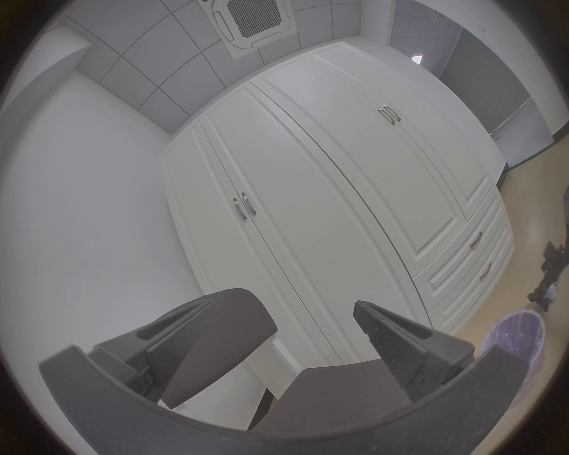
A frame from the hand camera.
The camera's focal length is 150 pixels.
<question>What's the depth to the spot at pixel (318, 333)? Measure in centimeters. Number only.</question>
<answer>51.3</answer>
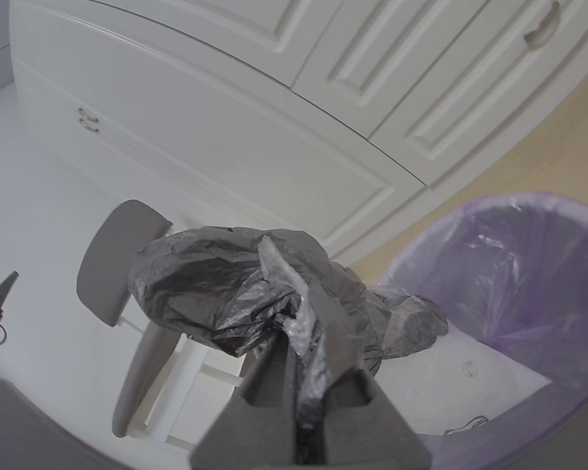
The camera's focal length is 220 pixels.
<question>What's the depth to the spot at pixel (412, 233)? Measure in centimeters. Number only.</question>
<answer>56.2</answer>
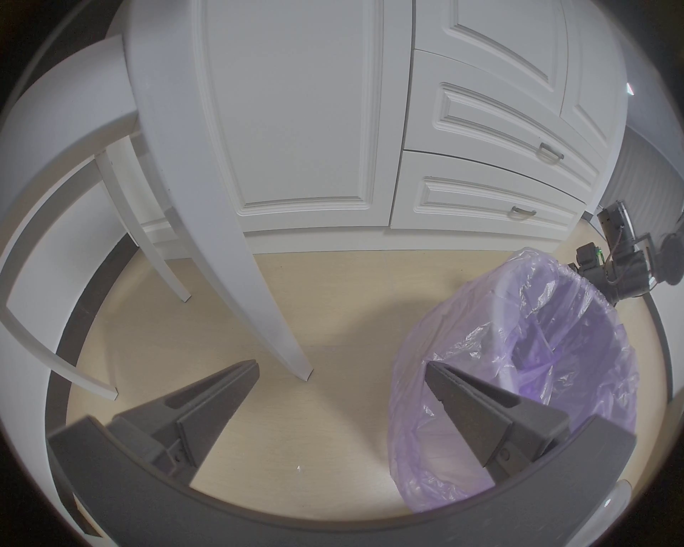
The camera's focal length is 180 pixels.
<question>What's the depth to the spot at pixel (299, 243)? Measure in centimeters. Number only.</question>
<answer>47.1</answer>
